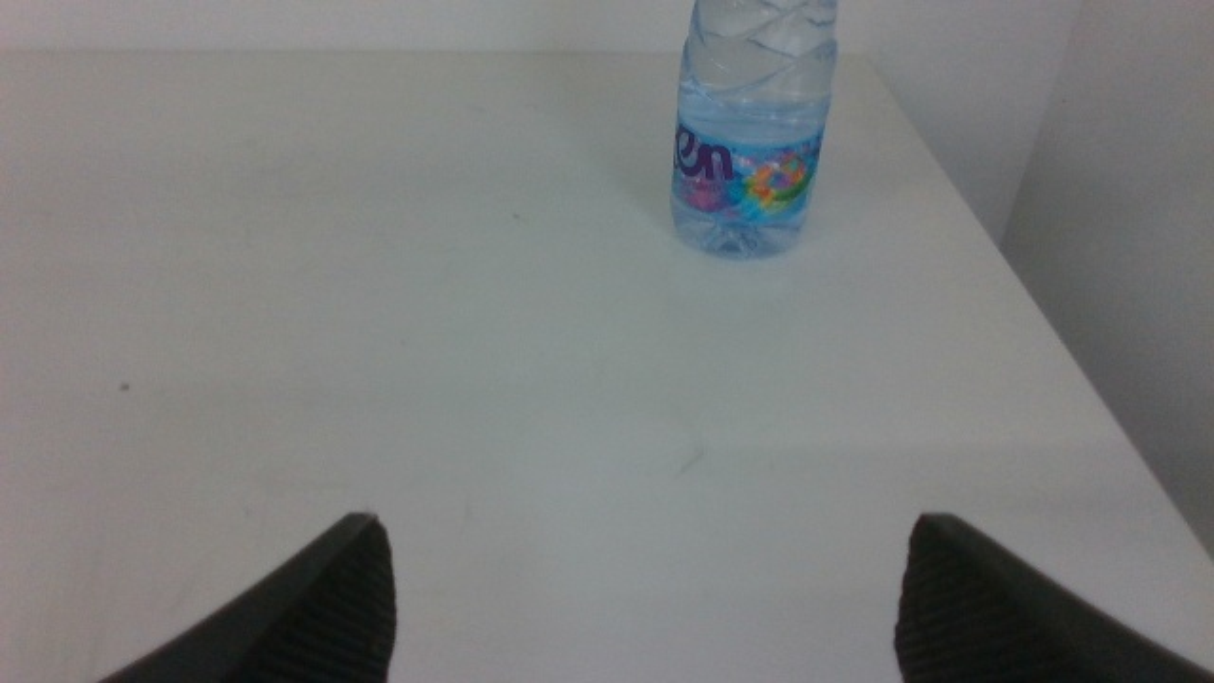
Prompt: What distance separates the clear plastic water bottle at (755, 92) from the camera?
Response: 34.6 centimetres

